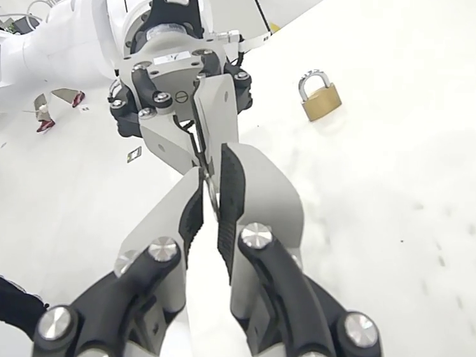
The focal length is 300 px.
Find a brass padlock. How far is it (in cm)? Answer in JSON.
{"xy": [324, 100], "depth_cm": 37.5}
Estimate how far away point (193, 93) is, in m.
0.183
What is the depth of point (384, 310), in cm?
21.2
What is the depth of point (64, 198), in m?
2.539
